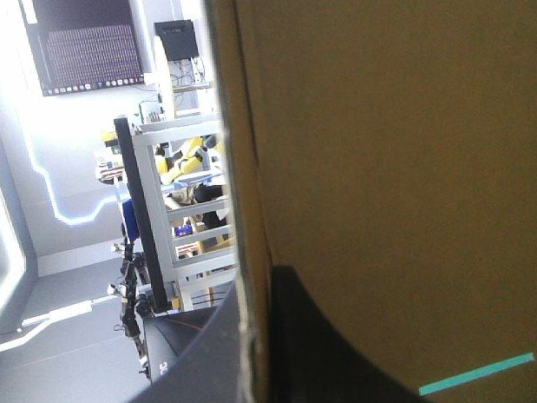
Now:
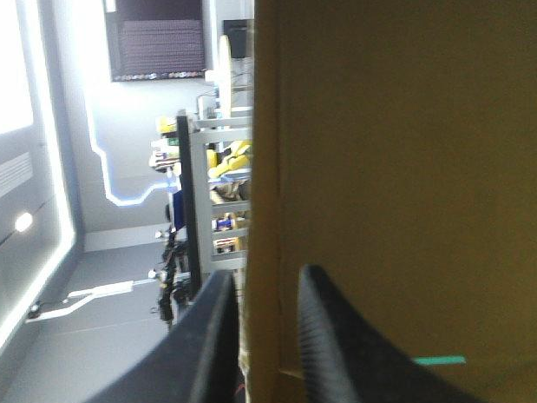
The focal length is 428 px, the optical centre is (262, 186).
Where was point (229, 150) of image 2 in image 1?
[180, 153]
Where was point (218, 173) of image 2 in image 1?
[170, 178]
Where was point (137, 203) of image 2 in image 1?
[88, 220]
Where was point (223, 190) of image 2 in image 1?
[179, 197]
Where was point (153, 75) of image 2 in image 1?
[88, 86]
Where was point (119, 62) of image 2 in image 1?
[48, 75]
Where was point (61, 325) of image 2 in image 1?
[18, 356]
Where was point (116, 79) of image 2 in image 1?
[48, 93]
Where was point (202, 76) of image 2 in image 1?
[141, 82]
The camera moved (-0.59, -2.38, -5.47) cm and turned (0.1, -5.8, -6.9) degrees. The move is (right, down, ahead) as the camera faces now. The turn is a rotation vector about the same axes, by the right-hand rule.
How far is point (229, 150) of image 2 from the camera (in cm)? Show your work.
Same point in image 1: (180, 153)
Lens distortion: small
With the camera's turn undone = (180, 153) rotated by (-0.1, 5.8, 6.9) degrees = (229, 147)
Shift in y = 147 - 150 = -3 px, too small to triangulate
Depth ≈ 382.7 cm
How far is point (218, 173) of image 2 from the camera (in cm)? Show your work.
Same point in image 1: (170, 178)
Lens distortion: small
With the camera's turn undone = (170, 178) rotated by (-0.1, 5.8, 6.9) degrees = (216, 171)
Shift in x = 216 - 218 = -2 px, too small to triangulate
Depth ≈ 374.5 cm
